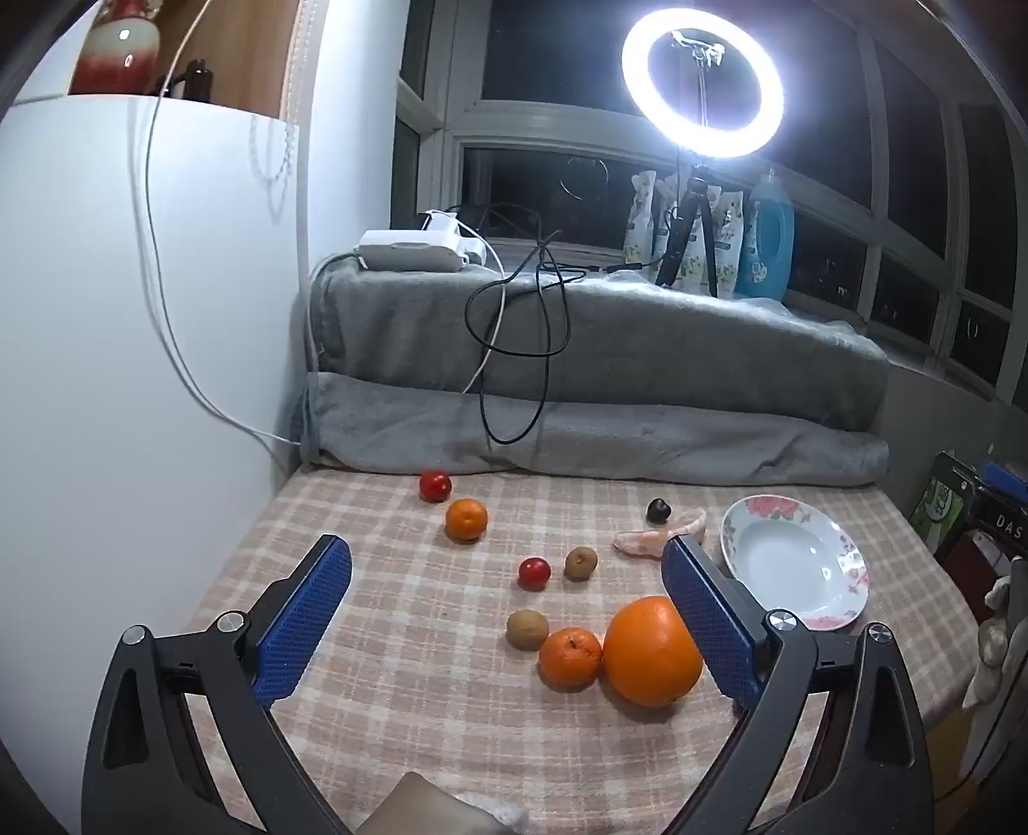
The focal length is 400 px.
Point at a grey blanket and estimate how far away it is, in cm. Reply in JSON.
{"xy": [665, 386], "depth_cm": 43.5}
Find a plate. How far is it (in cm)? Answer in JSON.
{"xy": [787, 552], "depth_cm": 31.4}
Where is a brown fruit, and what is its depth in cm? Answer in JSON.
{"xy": [526, 627], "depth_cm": 24.2}
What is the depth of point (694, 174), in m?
0.45
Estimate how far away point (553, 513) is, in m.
0.38
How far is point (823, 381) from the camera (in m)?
0.41
